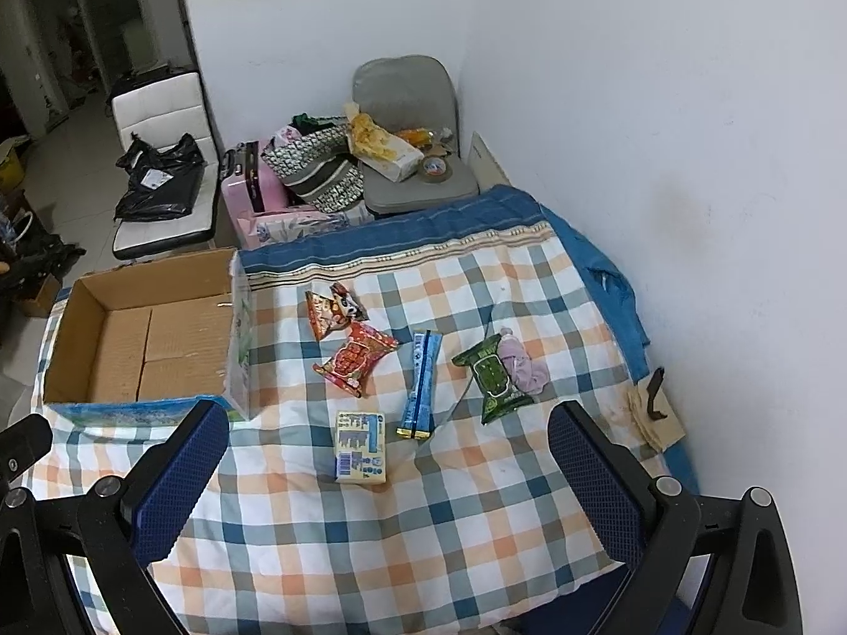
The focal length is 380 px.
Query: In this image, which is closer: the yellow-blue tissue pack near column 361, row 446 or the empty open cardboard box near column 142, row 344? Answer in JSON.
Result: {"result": "yellow-blue tissue pack"}
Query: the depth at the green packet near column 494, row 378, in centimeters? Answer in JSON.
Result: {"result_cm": 52.2}
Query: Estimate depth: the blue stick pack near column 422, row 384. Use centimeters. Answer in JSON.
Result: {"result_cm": 52.8}
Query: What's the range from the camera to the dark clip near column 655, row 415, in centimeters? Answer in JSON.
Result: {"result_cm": 49.5}
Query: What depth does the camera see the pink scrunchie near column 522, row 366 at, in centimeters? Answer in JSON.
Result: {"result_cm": 54.0}
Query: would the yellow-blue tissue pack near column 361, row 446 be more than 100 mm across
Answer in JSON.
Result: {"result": false}
